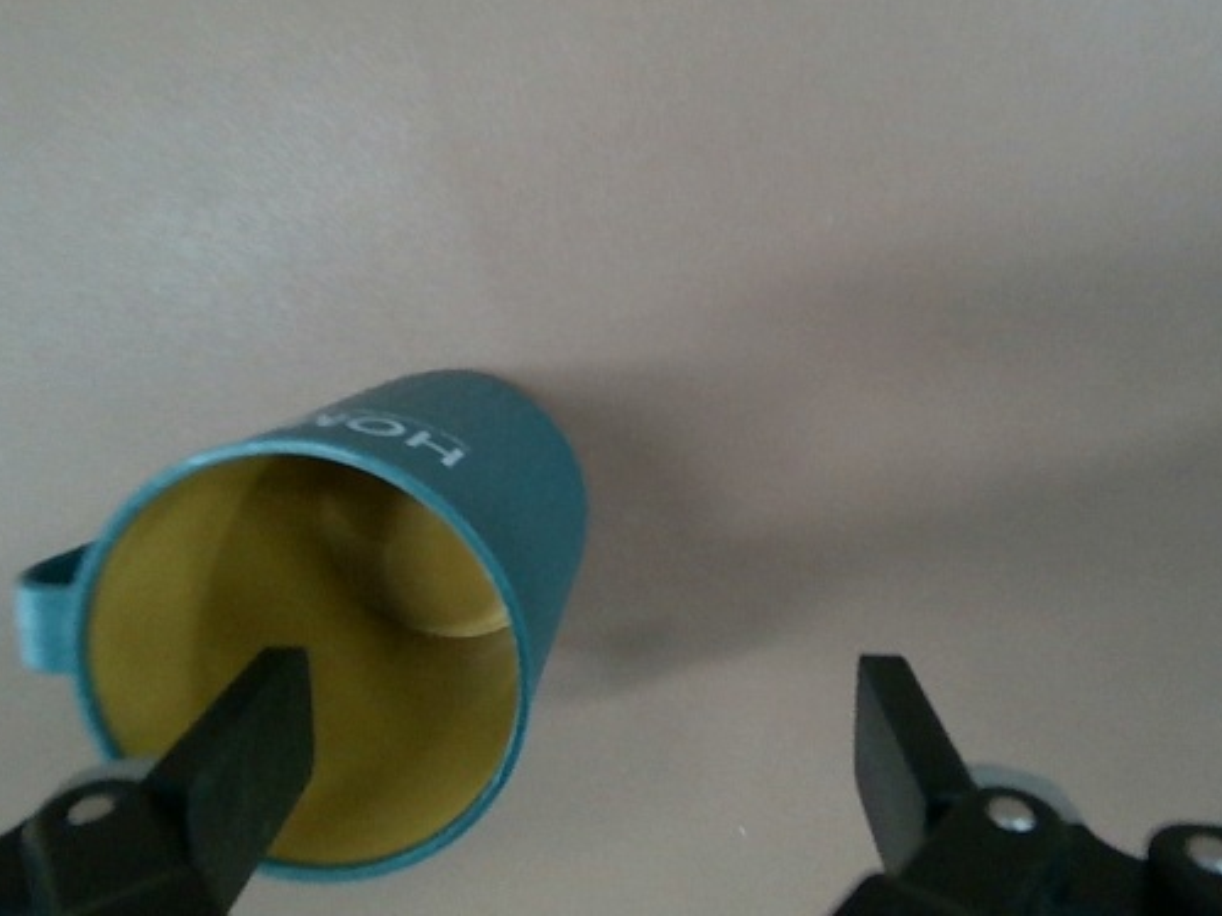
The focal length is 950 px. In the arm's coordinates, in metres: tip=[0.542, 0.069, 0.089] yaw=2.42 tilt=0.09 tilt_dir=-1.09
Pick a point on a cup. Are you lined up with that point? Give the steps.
Cup: pixel (395, 535)
Spot straight below the gripper: (640, 524)
Offset right in the picture ~ -0.067 m
Offset up in the picture ~ -0.003 m
Picture right, in the arm's axes = (cos(yaw), sin(yaw)) = (cos(2.42), sin(2.42)) = (-0.751, 0.661)
Picture up, in the arm's axes = (-sin(yaw), cos(yaw)) = (-0.661, -0.751)
Move = offset right * picture right + offset up * picture up = -0.067 * (-0.751, 0.661) + (-0.003) * (-0.661, -0.751) = (0.052, -0.042) m
Target = tip + move = (0.542, 0.069) + (0.052, -0.042) = (0.594, 0.027) m
Length of the move = sqrt(0.052**2 + (-0.042)**2) = 0.067 m
Lined up (within 0.02 m)? 0.067 >= 0.02, so no
